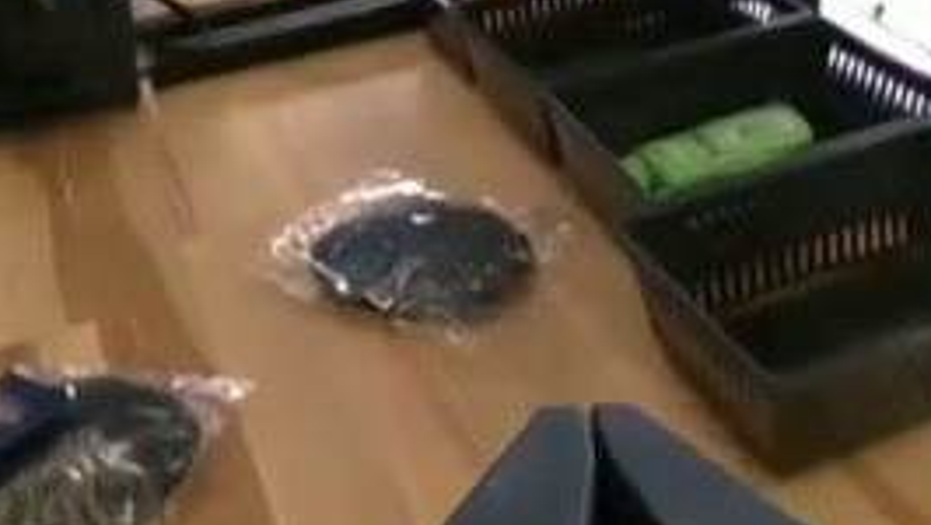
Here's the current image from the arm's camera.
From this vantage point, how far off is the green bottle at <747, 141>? Looks like 0.51 m.
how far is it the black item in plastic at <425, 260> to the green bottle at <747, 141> Around 0.15 m.
